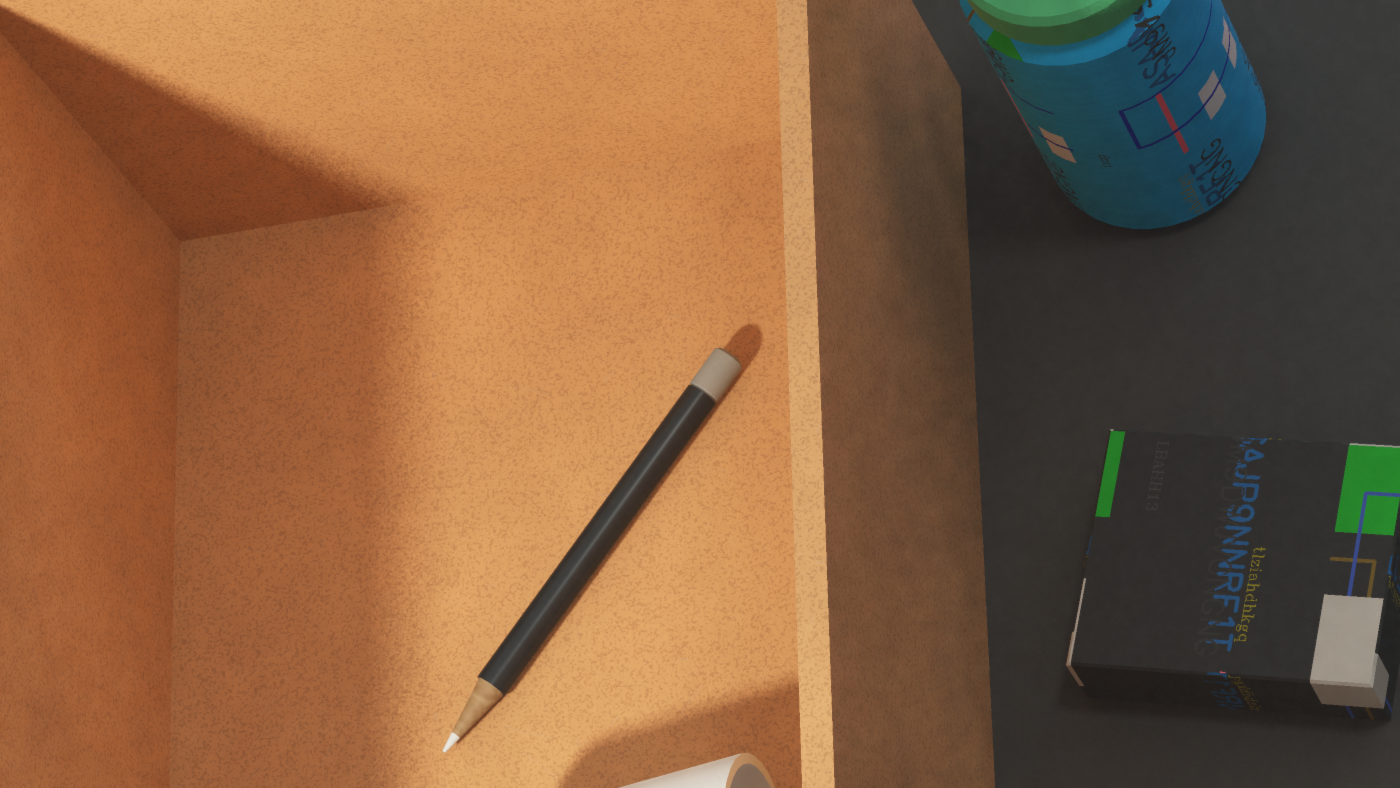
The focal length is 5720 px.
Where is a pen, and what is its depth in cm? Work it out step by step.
Pixel: (598, 537)
Edges: (443, 751), (730, 354)
Span in the image = sqrt((730 - 443)^2 + (751 - 354)^2) = 490 px
True span ≈ 14.5 cm
Depth = focal length * true span / span in the image = 5720 * 14.5 / 490 = 169.3 cm
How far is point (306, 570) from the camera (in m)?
1.718
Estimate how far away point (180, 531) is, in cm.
173.8
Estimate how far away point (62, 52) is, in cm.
167.5
